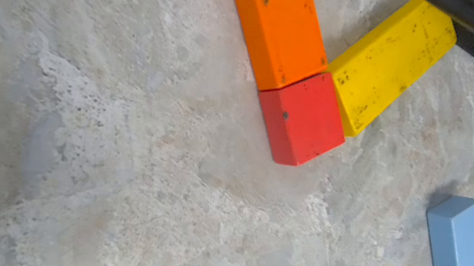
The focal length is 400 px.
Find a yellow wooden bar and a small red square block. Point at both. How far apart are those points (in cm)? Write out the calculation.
Yellow wooden bar: at (390, 58), depth: about 18.6 cm
Small red square block: at (299, 108), depth: about 16.1 cm
Difference in the image plane: about 5.4 cm
Depth difference = 18.6 - 16.1 = 2.5 cm
Distance = sqrt(difference in the image plane^2 + depth difference^2) = sqrt(5.4^2 + 2.5^2) = 6.0 cm
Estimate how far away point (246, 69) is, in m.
0.166
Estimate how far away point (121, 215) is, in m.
0.142
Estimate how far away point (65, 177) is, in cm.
13.3
